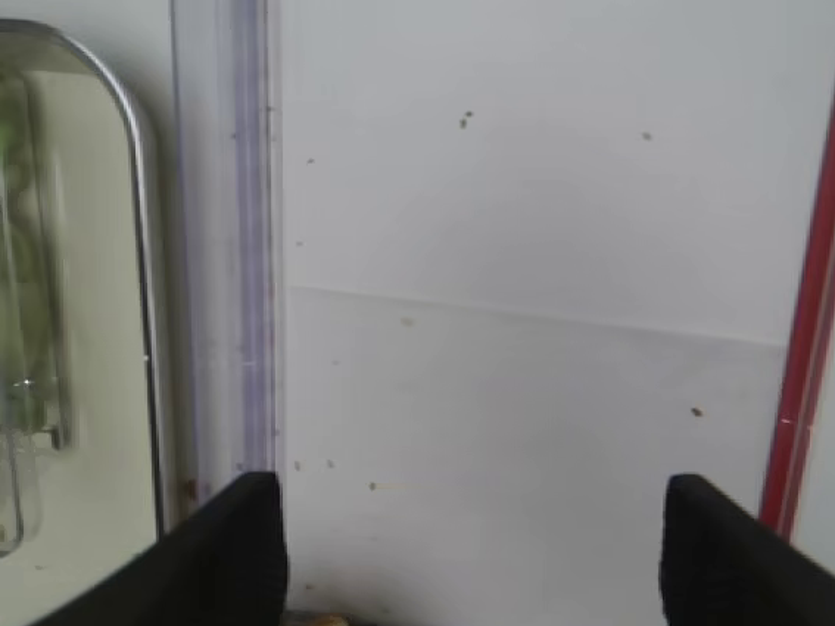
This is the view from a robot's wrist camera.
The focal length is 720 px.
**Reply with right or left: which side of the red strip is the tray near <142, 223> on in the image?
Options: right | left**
left

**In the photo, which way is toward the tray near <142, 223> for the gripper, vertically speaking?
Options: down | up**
up

